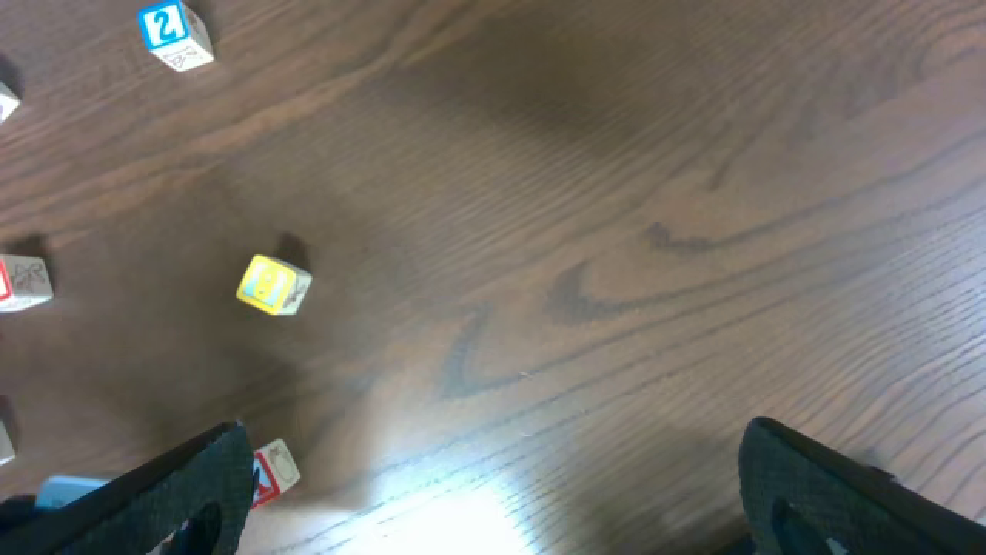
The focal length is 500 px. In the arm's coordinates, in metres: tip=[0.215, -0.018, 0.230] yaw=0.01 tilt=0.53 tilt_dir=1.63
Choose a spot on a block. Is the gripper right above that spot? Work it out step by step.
Block: at (173, 28)
Where the gripper would land: (499, 363)
Error right in the picture ≈ -0.215 m
Error up in the picture ≈ 0.216 m
Picture right, in the arm's axes = (cos(yaw), sin(yaw)) = (cos(0.01), sin(0.01)) = (1.000, 0.010)
Picture up, in the arm's axes = (-sin(yaw), cos(yaw)) = (-0.010, 1.000)
Move = error right · picture right + error up · picture up = -0.215 · (1.000, 0.010) + 0.216 · (-0.010, 1.000) = (-0.217, 0.214) m
Target = tip + move = (0.215, -0.018) + (-0.217, 0.214) = (-0.002, 0.196) m
Distance to move = √((-0.217)² + 0.214²) = 0.305 m
Lined up (within 0.02 m)? 0.305 ≥ 0.02, so no
